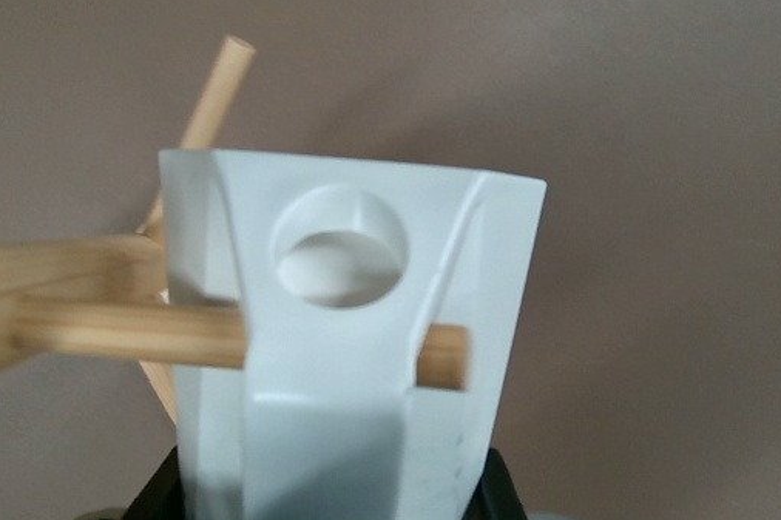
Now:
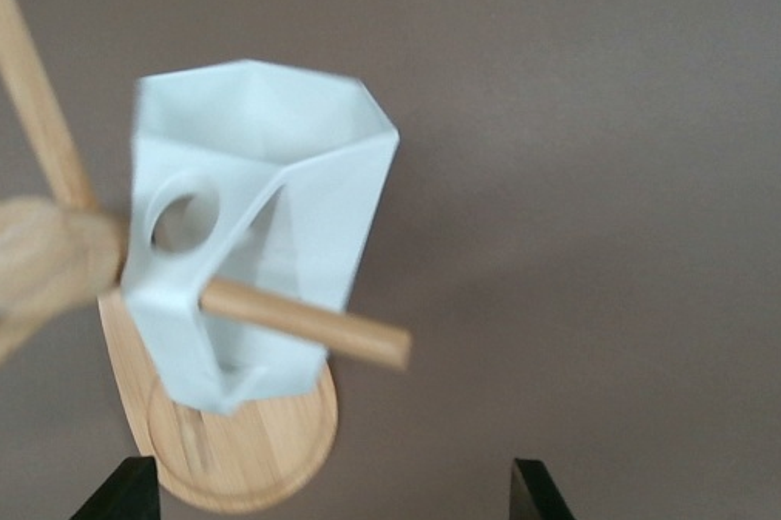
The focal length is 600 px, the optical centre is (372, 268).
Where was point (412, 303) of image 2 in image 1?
hidden
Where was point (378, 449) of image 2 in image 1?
hidden
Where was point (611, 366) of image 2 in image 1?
[729, 262]
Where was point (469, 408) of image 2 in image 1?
[571, 351]
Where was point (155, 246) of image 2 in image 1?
moved
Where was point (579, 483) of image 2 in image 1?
[720, 406]
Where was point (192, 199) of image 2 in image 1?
moved
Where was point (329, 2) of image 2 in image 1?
out of view
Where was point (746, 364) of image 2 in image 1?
out of view
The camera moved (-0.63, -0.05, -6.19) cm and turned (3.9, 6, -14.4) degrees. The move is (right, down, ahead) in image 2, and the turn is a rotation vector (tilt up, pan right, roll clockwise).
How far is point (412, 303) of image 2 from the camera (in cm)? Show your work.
Match in image 1: hidden, so can't triangulate
Depth ≈ 43.9 cm
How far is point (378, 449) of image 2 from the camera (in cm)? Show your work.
Match in image 1: hidden, so can't triangulate
Depth ≈ 43.8 cm
